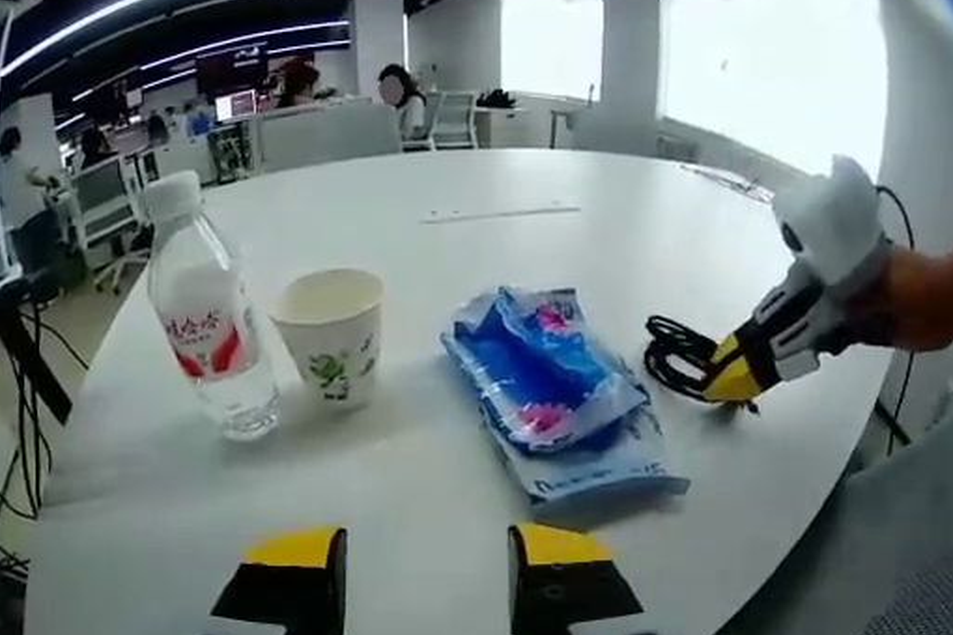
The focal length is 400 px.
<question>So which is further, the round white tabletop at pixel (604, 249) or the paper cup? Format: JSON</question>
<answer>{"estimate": "round white tabletop"}</answer>
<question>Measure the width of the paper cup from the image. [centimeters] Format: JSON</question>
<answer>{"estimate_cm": 6.3}</answer>
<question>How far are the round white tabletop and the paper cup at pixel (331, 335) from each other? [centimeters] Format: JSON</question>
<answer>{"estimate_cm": 42.5}</answer>
